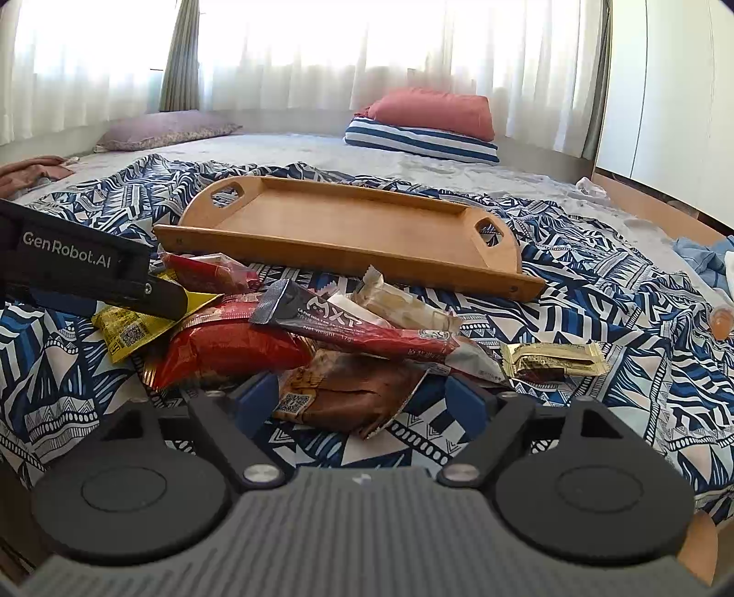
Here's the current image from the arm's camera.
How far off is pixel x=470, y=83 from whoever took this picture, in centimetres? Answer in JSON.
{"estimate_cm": 142.5}
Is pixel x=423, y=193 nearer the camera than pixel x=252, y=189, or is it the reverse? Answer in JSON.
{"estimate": "pixel x=252, y=189"}
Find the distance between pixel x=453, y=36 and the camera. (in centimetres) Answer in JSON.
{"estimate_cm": 131.1}
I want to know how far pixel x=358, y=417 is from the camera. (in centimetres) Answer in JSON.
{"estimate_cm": 14.4}
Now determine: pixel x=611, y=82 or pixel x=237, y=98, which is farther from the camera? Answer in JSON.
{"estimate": "pixel x=237, y=98"}
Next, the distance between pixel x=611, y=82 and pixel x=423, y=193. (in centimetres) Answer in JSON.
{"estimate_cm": 144.7}
